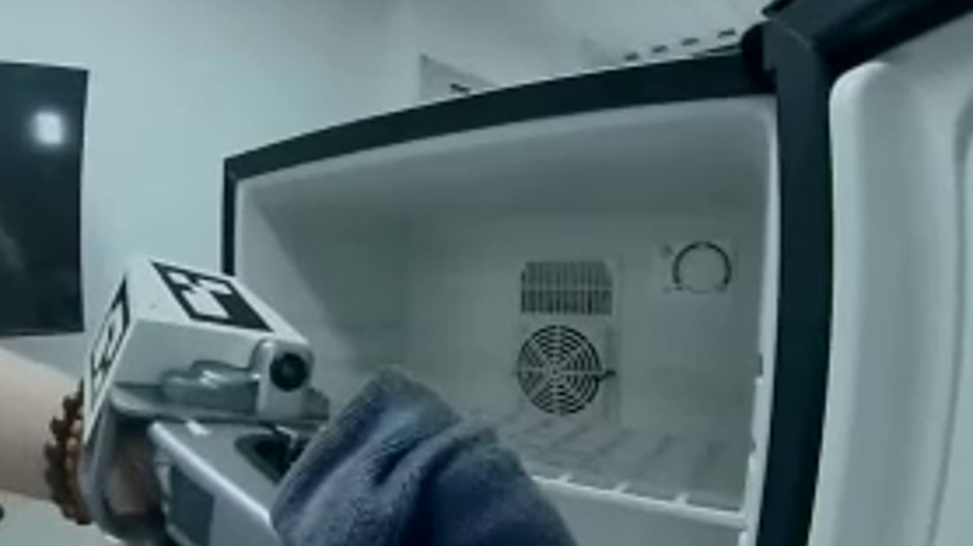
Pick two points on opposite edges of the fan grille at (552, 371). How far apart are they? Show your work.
True size ~ 8.1 cm
Edge pixels: (516, 371), (603, 371)
Size in the image = 603 - 516 = 87 px
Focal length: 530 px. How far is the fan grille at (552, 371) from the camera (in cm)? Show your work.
Distance = focal length * true size / size in the image = 530 * 8.1 / 87 = 49.3 cm
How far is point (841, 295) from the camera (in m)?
0.124
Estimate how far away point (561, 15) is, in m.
2.884
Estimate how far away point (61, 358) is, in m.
1.395
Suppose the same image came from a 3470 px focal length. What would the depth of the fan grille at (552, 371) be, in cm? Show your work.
Distance = focal length * true size / size in the image = 3470 * 8.1 / 87 = 323.1 cm
